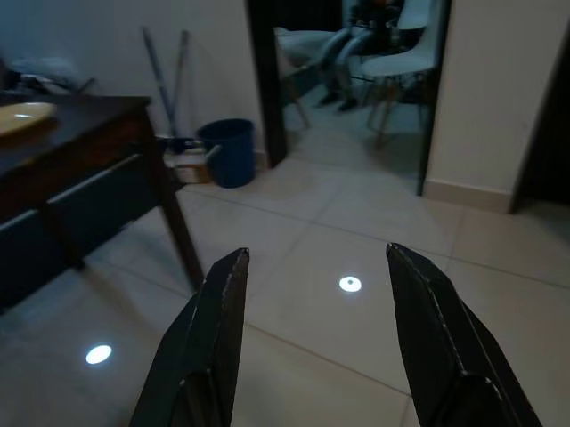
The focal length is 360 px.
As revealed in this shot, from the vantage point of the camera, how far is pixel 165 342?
3.04 inches

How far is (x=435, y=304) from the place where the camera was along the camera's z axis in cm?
7.8

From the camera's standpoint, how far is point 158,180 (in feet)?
2.931

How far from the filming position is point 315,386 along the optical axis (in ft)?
2.937

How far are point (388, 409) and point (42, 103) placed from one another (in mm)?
1080

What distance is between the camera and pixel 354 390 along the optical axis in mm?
876

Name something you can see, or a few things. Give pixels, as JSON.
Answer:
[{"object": "seated person", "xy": [357, 27]}]

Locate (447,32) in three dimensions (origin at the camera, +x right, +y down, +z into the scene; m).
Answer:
(0.529, -0.596, 1.197)

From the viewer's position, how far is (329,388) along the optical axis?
0.888 metres

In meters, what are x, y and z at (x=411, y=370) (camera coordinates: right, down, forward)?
(0.030, 0.039, 0.089)

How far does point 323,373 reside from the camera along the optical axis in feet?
3.016

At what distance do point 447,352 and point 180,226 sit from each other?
37.63 inches

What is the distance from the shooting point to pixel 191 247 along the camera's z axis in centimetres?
101.6
